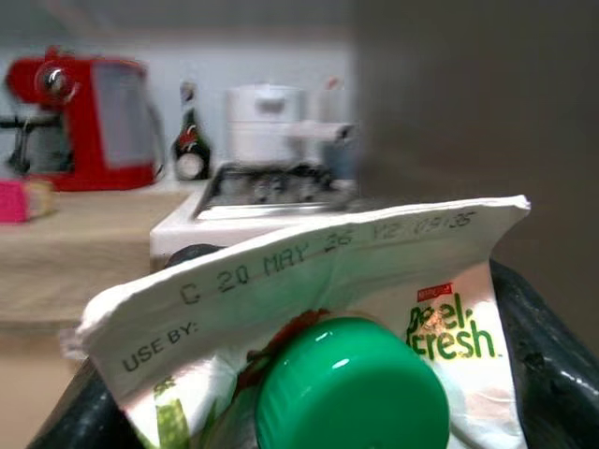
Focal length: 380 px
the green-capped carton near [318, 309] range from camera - 6.6 centimeters
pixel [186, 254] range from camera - 6.8 centimeters
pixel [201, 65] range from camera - 92.7 centimeters
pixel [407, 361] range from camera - 6.0 centimeters
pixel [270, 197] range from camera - 66.0 centimeters
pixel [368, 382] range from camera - 5.8 centimeters
